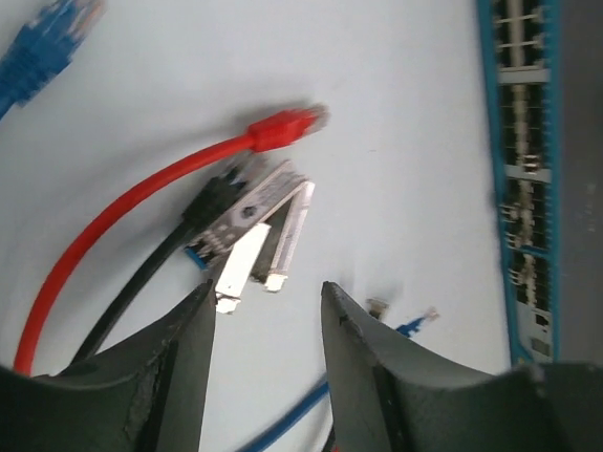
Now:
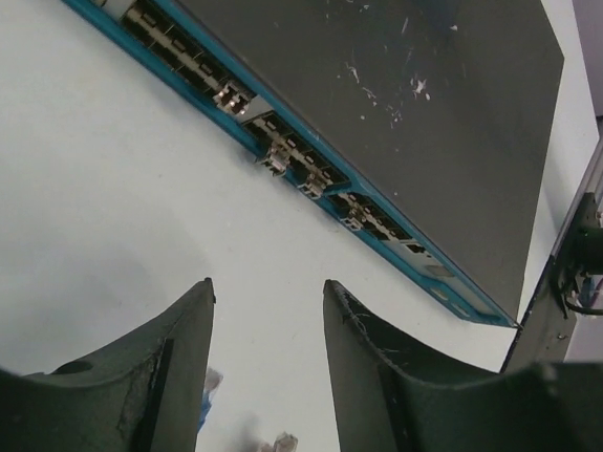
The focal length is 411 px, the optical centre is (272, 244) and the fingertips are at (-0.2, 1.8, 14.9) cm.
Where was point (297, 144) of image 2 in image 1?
[535, 208]
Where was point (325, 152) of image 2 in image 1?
[553, 225]
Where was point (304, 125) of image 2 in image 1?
[559, 202]
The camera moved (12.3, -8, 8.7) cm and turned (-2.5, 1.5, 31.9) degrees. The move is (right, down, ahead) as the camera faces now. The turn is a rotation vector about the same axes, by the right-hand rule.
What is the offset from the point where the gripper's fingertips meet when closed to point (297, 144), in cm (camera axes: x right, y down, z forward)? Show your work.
Same point in image 1: (535, 208)
Lens distortion: small
With the camera's turn undone = (535, 208) rotated by (2.5, -1.5, -31.9) degrees = (461, 61)
Parallax in x = 461 − 297 = 164 px
Pixels from centre = 461 − 272 = 189 px
Depth = (focal length × move right − pixels from centre × move ahead) ÷ parallax = (411 × 12.3 − 189 × 8.7) ÷ 164 = (5055.3 − 1644.3) ÷ 164 = 3411 ÷ 164 = 20.8 cm
Right of the camera = (x − centre x) × depth ÷ focal length = (297 − 272) × 20.8 ÷ 411 = 1.3 cm
Down from the camera = (y − centre y) × depth ÷ focal length = (144 − 244) × 20.8 ÷ 411 = -5.1 cm
From the fingertips = (right, down, depth) − fingertips = (1.3, -5.1, 20.8) − (-0.2, 1.8, 14.9) = (1.5, -6.9, 5.9) cm
Would the fingertips close on that exact spot? no
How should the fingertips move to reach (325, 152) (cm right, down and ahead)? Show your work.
Same point in image 1: (553, 225)
Lens distortion: small
With the camera's turn undone = (553, 225) rotated by (2.5, -1.5, -31.9) degrees = (484, 66)
Parallax in x = 484 − 325 = 159 px
Pixels from centre = 484 − 272 = 212 px
Depth = (focal length × move right − pixels from centre × move ahead) ÷ parallax = (411 × 12.3 − 212 × 8.7) ÷ 159 = (5055.3 − 1844.4) ÷ 159 = 3210.9 ÷ 159 = 20.2 cm
Right of the camera = (x − centre x) × depth ÷ focal length = (325 − 272) × 20.2 ÷ 411 = 2.6 cm
Down from the camera = (y − centre y) × depth ÷ focal length = (152 − 244) × 20.2 ÷ 411 = -4.5 cm
From the fingertips = (right, down, depth) − fingertips = (2.6, -4.5, 20.2) − (-0.2, 1.8, 14.9) = (2.8, -6.3, 5.3) cm
Would the fingertips close on that exact spot? no
